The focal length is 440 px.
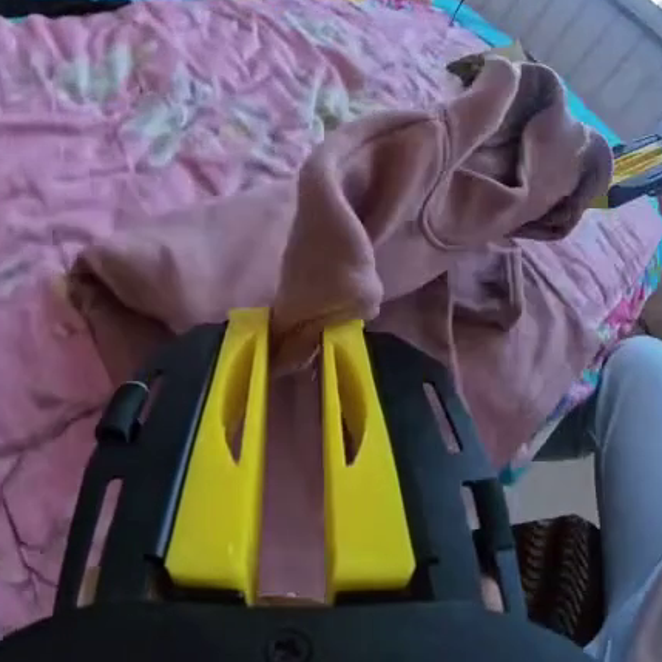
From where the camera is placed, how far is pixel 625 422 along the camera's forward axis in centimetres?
50.7

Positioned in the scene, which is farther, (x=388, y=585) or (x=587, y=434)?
(x=587, y=434)

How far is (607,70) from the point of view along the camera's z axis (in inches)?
53.54

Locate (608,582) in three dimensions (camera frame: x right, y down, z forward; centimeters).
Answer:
(33.0, 29.7, 40.7)

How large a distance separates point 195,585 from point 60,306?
29.5 centimetres

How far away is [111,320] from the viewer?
296 mm

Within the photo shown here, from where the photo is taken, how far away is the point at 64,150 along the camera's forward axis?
35.4 cm

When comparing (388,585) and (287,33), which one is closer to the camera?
(388,585)

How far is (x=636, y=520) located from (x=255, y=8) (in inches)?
37.57

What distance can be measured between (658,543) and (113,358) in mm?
573

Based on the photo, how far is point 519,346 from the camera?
0.444 meters

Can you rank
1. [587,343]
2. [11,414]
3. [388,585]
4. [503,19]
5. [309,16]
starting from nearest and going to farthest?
[388,585], [11,414], [587,343], [309,16], [503,19]

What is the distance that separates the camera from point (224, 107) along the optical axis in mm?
478

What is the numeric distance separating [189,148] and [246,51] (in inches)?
9.87

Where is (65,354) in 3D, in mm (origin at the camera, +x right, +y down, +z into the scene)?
(-188, 18, 274)

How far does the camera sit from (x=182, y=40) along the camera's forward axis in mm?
505

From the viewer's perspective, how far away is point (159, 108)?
0.431 meters

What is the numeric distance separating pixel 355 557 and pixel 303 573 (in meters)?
0.244

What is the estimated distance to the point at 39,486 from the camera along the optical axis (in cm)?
23.1

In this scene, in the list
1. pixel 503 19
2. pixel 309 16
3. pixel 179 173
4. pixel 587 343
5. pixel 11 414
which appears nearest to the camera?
pixel 11 414

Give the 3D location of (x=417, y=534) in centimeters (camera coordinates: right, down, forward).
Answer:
(1.5, 3.4, 6.9)

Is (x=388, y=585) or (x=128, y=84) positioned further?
(x=128, y=84)

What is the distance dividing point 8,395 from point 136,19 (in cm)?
56.7
